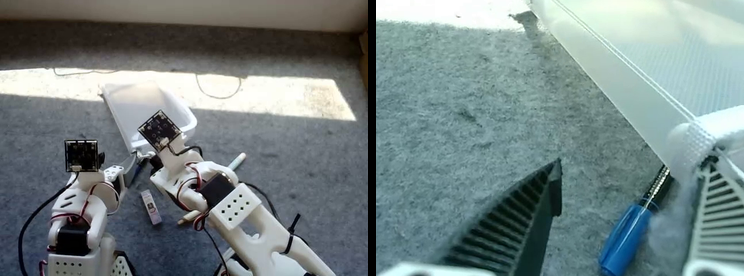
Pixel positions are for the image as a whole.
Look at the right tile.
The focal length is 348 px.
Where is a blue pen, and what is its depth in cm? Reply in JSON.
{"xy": [626, 241], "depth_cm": 18.5}
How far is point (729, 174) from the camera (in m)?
0.115
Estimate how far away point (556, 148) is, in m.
0.224
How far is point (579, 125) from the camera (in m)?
0.233
